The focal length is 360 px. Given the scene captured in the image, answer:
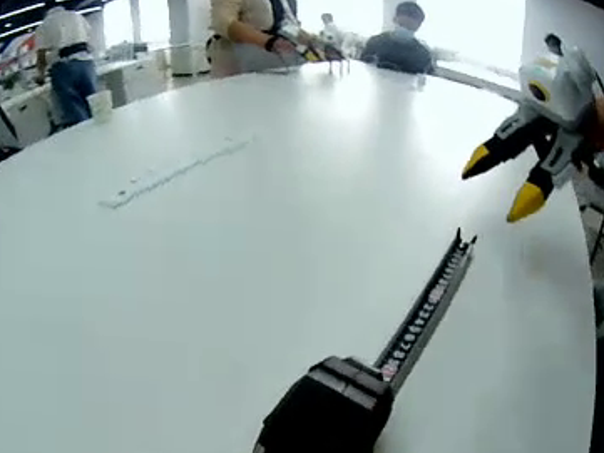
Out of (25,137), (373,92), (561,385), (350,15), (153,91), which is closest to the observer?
(561,385)

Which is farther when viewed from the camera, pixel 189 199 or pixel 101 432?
pixel 189 199

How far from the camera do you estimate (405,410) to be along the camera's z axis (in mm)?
215

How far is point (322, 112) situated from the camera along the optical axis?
2.712 feet

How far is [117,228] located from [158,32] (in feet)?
20.097

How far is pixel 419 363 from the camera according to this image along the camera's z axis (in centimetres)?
25.0

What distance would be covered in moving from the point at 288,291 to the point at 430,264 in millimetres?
156

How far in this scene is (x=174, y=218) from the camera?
1.352 ft

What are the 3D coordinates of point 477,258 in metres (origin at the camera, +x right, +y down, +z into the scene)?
(0.202, 0.029, 0.374)

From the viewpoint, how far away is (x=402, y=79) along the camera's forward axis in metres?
1.473

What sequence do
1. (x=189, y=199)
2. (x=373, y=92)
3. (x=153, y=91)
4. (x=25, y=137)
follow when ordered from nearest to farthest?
(x=189, y=199) → (x=373, y=92) → (x=25, y=137) → (x=153, y=91)

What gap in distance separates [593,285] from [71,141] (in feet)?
3.502

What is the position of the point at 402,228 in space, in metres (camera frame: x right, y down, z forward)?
(0.119, -0.001, 0.413)

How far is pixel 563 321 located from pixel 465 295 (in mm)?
122

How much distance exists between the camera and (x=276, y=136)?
2.193ft

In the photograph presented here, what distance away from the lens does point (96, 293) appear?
0.977 ft

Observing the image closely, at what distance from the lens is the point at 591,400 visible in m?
0.211

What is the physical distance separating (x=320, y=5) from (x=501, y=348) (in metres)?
5.269

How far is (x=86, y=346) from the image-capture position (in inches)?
9.63

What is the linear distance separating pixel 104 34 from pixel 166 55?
4.110ft

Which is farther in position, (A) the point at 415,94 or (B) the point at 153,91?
(B) the point at 153,91

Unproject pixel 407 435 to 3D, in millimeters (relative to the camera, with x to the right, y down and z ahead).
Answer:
(72, 136, 199)
